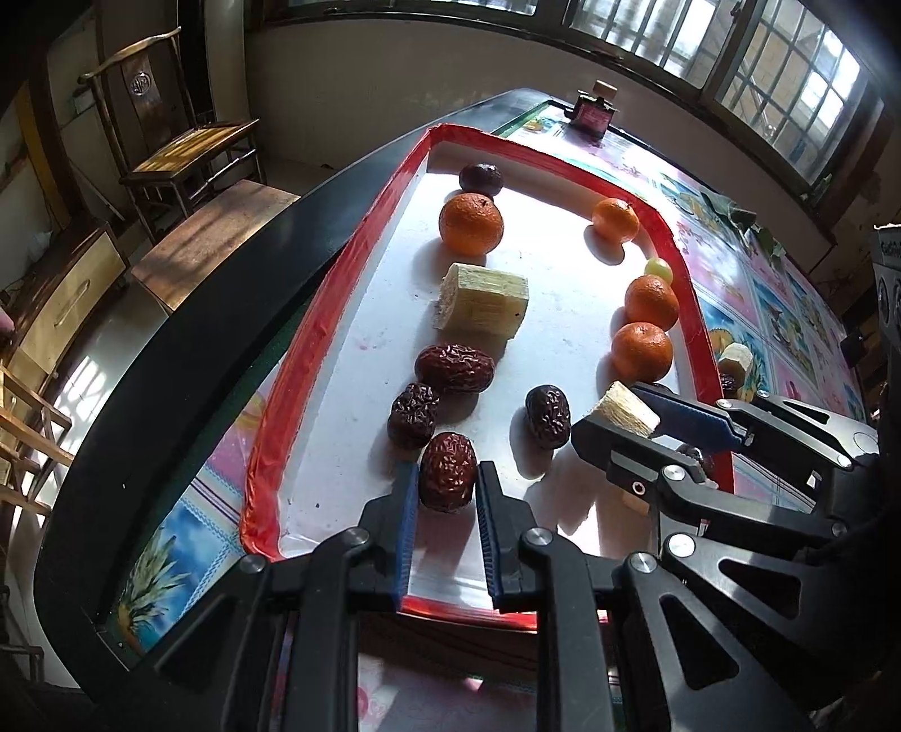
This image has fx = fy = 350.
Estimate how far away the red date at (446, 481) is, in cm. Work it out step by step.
Physical size ~ 2.9 cm
Edge pixels: (444, 513), (451, 431)
Apparent size = sqrt((451 - 444)**2 + (513 - 431)**2) = 82 px
Depth = focal length * physical size / apparent size = 350 * 2.9 / 82 = 12.4 cm
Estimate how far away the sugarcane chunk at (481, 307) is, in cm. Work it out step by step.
Physical size ~ 3.0 cm
Edge pixels: (476, 334), (489, 269)
Apparent size = sqrt((489 - 476)**2 + (334 - 269)**2) = 66 px
Depth = focal length * physical size / apparent size = 350 * 3.0 / 66 = 15.9 cm
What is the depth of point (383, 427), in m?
0.14
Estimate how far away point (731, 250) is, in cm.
31.1
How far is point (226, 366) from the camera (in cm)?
14.1
